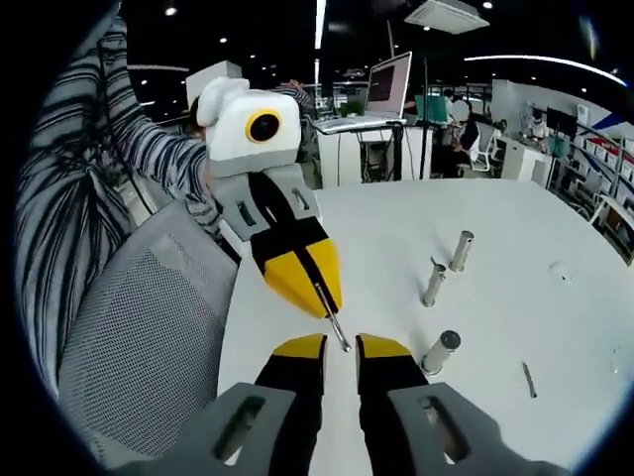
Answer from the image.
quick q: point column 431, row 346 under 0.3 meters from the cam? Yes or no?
Yes.
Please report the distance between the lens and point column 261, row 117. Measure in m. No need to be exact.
0.12
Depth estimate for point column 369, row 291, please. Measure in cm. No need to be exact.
28
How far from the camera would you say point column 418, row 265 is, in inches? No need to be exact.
12
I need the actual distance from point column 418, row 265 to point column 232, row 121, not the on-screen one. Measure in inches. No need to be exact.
12
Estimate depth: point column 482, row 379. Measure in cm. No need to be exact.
14
